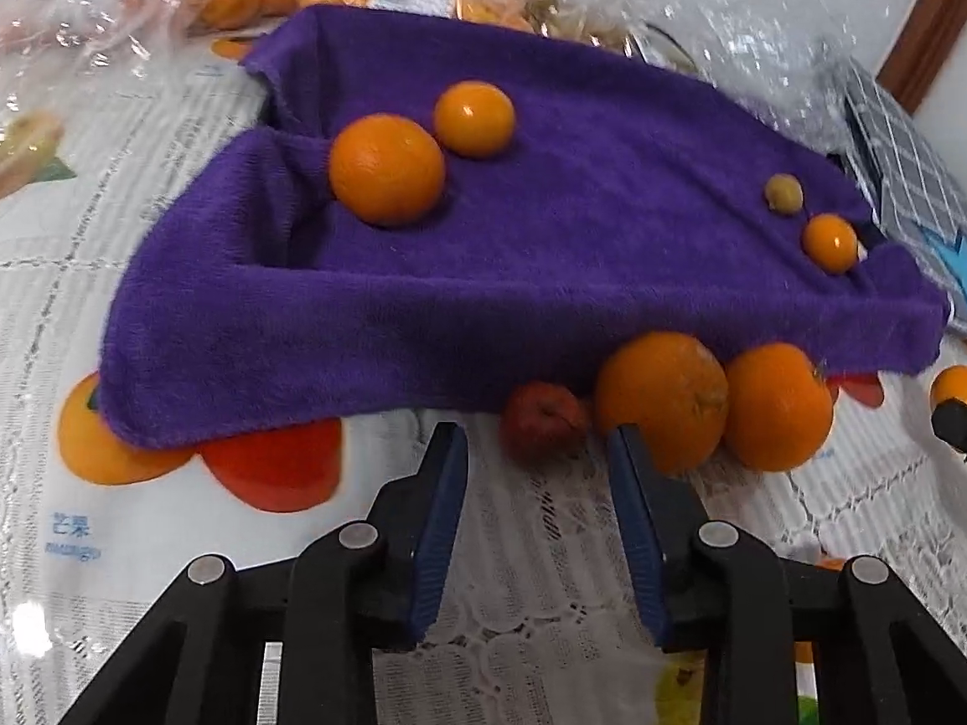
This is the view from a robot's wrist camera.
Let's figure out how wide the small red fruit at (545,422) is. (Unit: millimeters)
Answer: around 23 millimeters
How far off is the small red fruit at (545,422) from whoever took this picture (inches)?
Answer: around 5.1 inches
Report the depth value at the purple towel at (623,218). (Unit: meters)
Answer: around 0.226 meters
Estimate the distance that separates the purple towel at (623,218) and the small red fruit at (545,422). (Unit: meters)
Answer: around 0.124 meters
